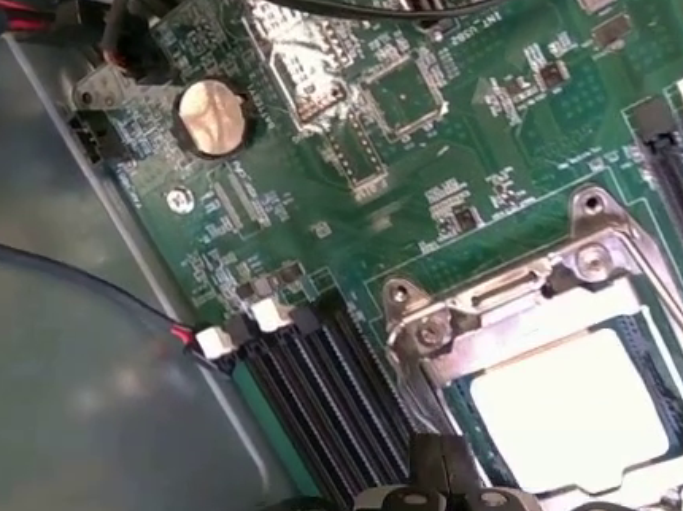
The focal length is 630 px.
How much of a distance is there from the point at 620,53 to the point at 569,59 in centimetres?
1.2

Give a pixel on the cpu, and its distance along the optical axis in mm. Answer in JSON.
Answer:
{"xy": [571, 408], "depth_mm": 159}

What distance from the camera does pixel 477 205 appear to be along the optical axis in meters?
0.16

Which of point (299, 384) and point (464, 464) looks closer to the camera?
point (464, 464)

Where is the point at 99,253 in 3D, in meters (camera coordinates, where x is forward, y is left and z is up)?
(0.181, 0.068, 0.000)

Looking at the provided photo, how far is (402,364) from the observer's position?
17.6 centimetres

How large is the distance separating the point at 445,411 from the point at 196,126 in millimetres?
106

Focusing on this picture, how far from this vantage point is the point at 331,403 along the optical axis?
0.618 ft

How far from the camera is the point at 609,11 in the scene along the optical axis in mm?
142

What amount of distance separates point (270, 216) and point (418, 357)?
0.06m

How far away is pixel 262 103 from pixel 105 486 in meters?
0.10

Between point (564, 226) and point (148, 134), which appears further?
point (148, 134)

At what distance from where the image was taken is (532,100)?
0.499ft

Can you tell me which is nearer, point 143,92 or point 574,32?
point 574,32

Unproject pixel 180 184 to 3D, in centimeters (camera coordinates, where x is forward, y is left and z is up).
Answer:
(19.0, 4.7, 2.1)

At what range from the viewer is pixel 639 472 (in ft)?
0.52

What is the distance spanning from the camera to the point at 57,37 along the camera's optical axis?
0.519 ft

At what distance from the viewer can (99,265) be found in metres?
0.18
